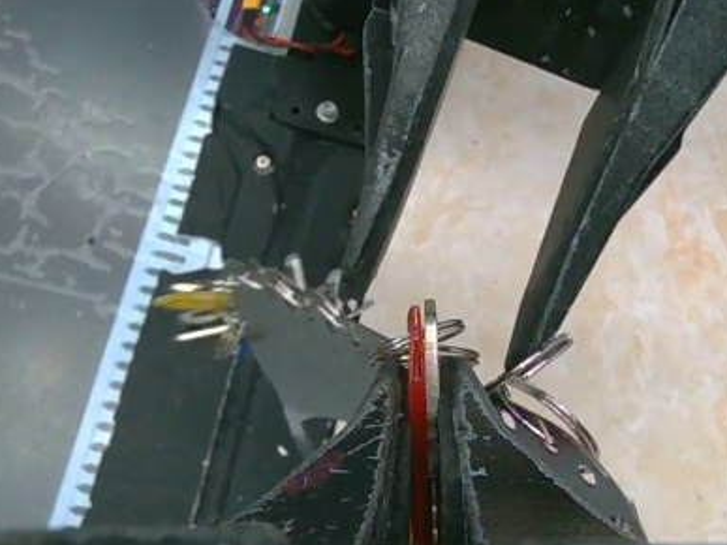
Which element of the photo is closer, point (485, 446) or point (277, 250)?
point (485, 446)

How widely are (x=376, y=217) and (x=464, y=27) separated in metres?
0.04

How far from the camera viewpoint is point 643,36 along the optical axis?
0.14m

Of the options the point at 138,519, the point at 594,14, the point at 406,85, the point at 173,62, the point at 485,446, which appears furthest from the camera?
the point at 173,62

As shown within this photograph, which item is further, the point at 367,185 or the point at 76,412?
the point at 76,412

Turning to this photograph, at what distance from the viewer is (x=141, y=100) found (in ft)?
1.64

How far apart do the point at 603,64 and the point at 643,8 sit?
0.060 feet

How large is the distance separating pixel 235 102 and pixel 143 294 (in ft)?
0.43

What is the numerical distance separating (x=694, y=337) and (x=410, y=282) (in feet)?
0.64

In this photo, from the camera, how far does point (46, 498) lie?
0.43m

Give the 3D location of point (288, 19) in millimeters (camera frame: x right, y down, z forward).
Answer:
(-47, -163, 531)

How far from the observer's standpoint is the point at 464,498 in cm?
8.5

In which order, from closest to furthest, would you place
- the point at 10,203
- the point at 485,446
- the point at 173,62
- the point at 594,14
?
1. the point at 485,446
2. the point at 594,14
3. the point at 10,203
4. the point at 173,62

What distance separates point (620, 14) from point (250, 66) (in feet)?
1.23

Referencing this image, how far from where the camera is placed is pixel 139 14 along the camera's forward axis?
51.7cm

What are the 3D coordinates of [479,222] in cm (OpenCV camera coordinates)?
(7.6, -3.2, 51.8)

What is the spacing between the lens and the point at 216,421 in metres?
0.45

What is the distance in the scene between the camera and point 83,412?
1.454ft

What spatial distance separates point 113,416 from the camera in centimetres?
44.3

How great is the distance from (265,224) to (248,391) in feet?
0.32

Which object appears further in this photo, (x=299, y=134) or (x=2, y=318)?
(x=299, y=134)

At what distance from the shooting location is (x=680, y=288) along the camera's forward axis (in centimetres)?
52.8

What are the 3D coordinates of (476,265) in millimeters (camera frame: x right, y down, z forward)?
(72, -4, 509)
